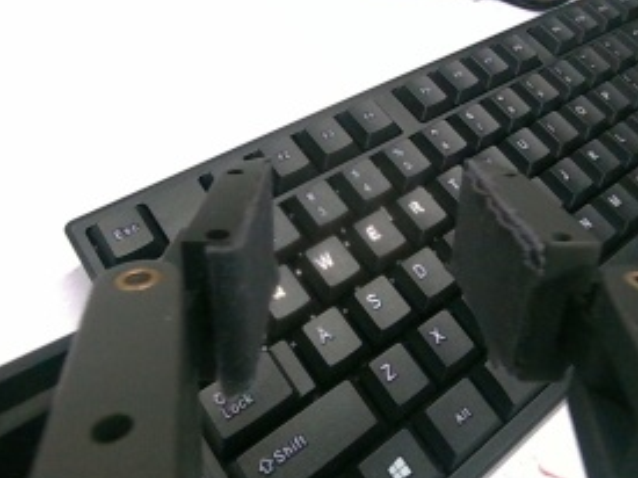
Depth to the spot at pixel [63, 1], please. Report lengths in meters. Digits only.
0.225
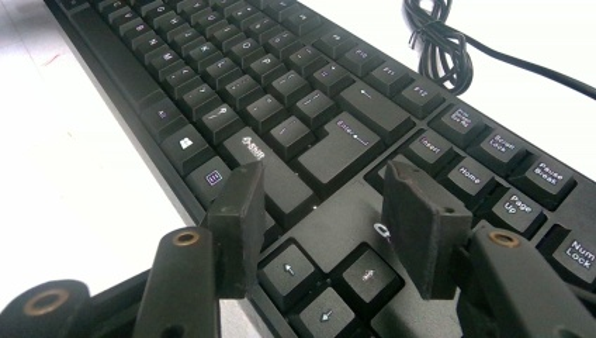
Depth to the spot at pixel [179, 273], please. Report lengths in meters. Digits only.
0.057
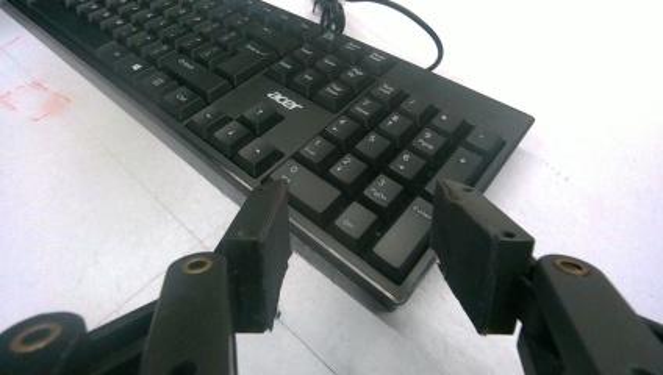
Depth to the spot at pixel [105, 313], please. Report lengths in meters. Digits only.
0.134
